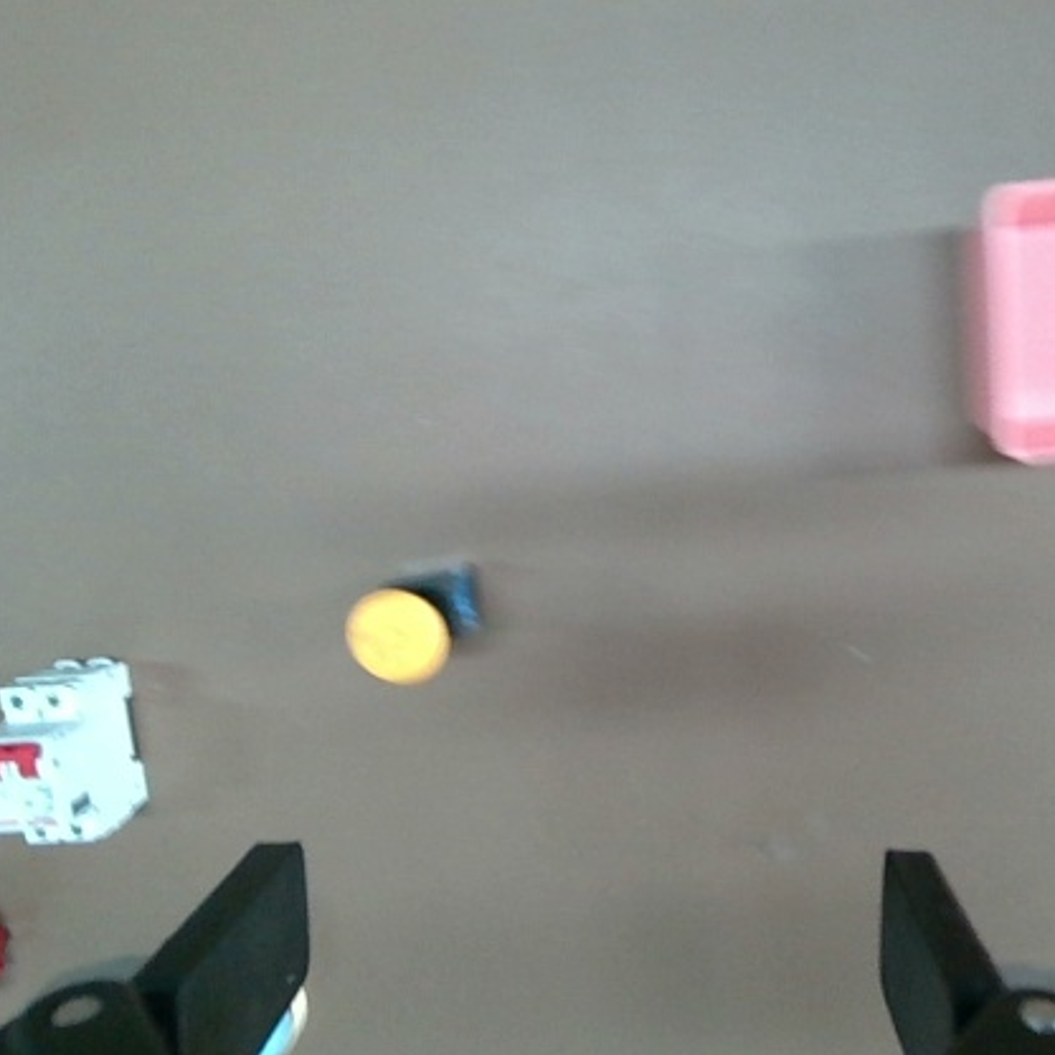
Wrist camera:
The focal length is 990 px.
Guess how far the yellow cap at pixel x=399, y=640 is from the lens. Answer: 40.1 centimeters
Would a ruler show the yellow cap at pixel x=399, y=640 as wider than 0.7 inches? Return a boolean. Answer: true
